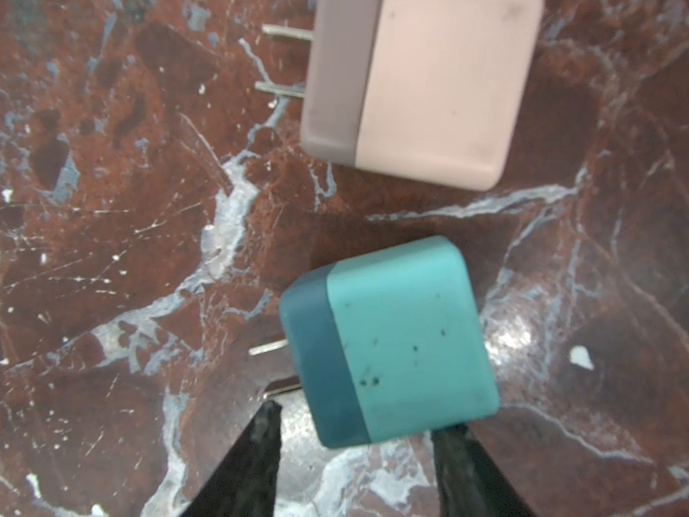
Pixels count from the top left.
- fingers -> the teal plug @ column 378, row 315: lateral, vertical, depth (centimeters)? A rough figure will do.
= right 1, up 4, back 0
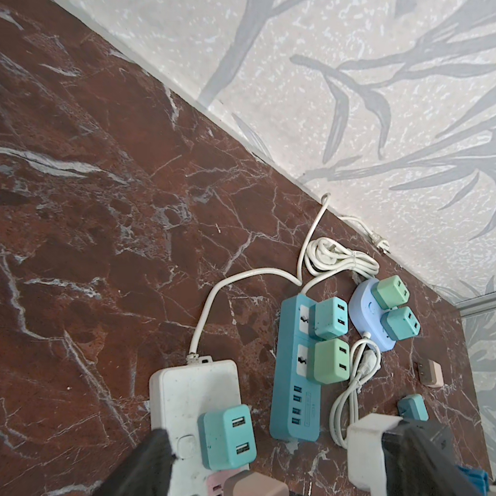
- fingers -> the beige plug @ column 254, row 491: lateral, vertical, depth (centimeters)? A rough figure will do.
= left 2, down 15, forward 7
